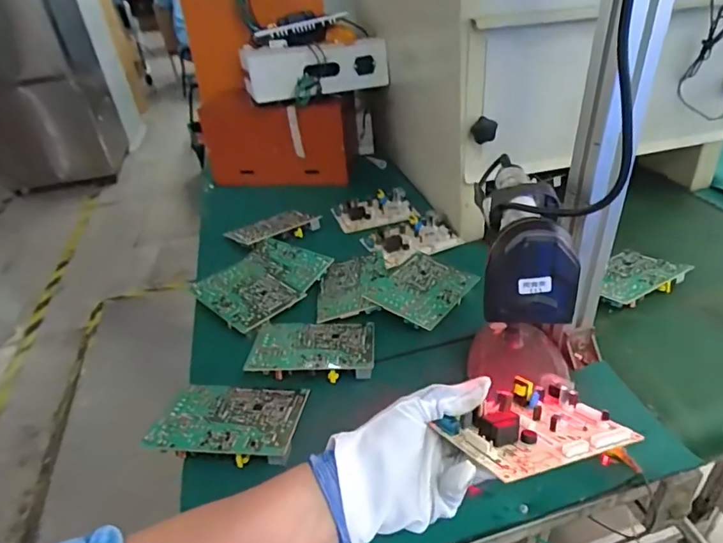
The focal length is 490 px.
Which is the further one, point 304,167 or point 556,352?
point 304,167

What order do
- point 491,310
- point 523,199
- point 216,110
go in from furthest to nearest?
point 216,110 → point 523,199 → point 491,310

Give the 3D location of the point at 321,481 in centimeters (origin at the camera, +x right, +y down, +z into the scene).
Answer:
(-2.6, 14.1, 33.3)

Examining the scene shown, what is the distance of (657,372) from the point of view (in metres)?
0.527

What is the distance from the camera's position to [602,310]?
24.05 inches

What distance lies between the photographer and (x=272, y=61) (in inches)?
35.83

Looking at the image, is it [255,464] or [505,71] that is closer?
[255,464]

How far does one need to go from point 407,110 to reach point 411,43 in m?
0.119

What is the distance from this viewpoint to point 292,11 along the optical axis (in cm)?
102.8

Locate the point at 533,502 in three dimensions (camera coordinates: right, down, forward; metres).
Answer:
(0.147, 0.197, 0.414)

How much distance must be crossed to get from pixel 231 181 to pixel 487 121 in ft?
1.790

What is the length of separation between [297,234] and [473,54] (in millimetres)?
378

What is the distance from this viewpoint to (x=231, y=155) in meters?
0.984

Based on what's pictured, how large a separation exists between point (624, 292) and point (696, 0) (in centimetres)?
41.7

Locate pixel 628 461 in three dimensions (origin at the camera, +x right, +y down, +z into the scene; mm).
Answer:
(234, 166, 420)

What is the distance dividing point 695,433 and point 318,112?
766mm

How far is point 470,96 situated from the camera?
65.7 centimetres

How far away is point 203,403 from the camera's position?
51.7cm

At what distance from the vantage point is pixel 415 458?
0.350m

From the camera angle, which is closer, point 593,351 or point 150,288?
point 593,351

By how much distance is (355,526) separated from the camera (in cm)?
33.1

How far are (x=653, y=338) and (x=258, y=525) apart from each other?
487 millimetres

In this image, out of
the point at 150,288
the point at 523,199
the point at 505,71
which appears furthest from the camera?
the point at 150,288
